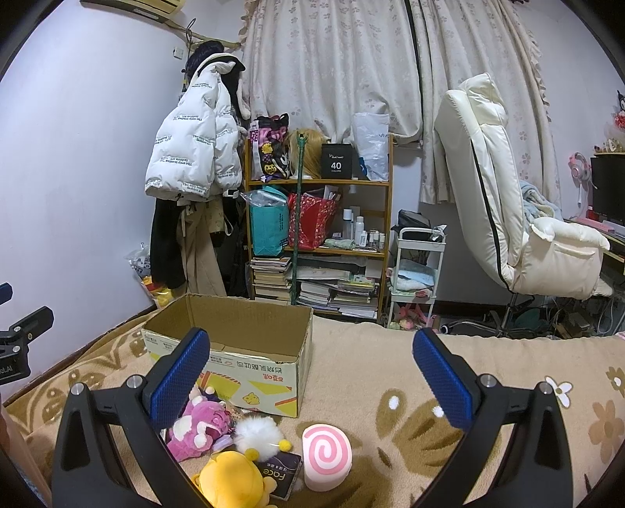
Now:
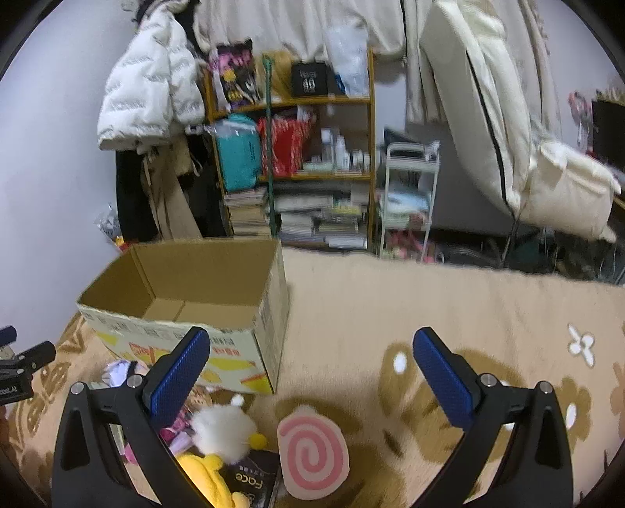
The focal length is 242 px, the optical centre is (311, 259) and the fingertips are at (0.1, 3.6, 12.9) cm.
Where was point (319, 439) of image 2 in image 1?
[332, 441]
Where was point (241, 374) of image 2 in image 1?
[278, 397]
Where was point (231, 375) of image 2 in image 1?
[269, 398]
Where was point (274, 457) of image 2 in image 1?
[296, 457]
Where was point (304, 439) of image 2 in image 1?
[321, 440]
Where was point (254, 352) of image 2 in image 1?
[294, 380]
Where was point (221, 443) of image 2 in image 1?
[257, 443]
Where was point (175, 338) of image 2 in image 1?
[236, 366]
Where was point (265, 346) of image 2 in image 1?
[300, 378]
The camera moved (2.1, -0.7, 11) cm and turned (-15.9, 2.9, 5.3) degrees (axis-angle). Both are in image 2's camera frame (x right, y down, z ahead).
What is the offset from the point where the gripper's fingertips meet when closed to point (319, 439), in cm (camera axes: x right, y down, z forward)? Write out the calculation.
Same point in image 1: (332, 441)
Lens distortion: too large to triangulate
Estimated depth ≈ 15.0 cm
Right of the camera ≈ 0.6 cm
Down from the camera ≈ 14.1 cm
From the fingertips = (right, down, depth) − fingertips = (0.6, 14.1, 15.0) − (0.1, 3.6, 12.9) = (0.5, 10.5, 2.1) cm
Between the fingers? no
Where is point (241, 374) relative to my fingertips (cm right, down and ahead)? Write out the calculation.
Same point in image 1: (278, 397)
Lens distortion: too large to triangulate
Estimated depth ≈ 20.7 cm
Right of the camera ≈ -6.8 cm
Down from the camera ≈ 11.0 cm
From the fingertips = (right, down, depth) − fingertips = (-6.8, 11.0, 20.7) − (0.1, 3.6, 12.9) = (-6.9, 7.4, 7.8) cm
Between the fingers? no
